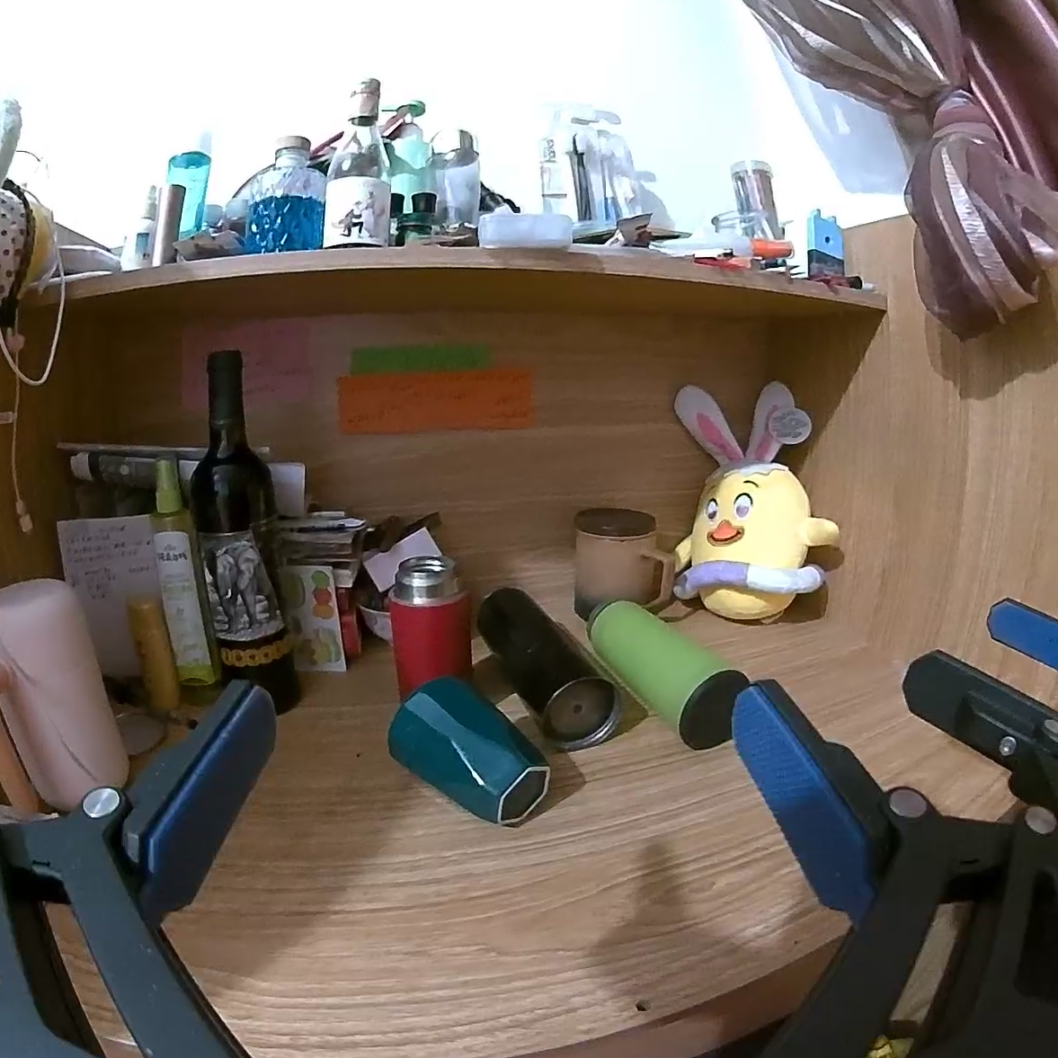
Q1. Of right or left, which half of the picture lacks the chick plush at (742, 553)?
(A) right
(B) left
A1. B

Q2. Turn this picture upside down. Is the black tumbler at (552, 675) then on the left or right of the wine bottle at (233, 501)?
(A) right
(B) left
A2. B

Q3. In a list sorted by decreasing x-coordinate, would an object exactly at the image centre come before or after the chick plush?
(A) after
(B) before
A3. A

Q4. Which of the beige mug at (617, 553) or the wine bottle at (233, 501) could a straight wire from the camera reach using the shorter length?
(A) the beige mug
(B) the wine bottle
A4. B

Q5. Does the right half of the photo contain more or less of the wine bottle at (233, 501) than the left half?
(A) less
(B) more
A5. A

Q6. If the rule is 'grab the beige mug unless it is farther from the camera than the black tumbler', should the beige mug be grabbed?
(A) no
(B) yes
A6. A

